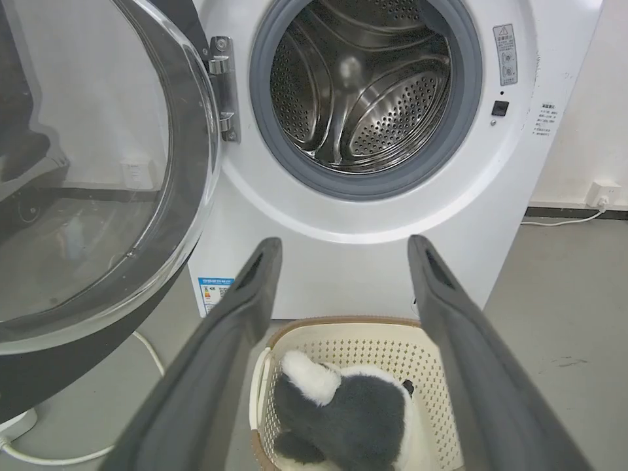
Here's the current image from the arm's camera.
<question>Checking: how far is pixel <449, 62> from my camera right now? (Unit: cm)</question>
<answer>46.0 centimeters</answer>
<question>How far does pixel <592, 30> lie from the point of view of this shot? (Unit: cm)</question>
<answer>36.5 centimeters</answer>
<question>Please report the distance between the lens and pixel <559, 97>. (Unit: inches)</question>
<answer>16.4 inches</answer>
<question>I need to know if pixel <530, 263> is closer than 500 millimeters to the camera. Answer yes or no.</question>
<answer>no</answer>
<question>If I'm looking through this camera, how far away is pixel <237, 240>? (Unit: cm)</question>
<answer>58.3 centimeters</answer>
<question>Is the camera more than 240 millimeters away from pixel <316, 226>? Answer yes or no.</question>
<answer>yes</answer>
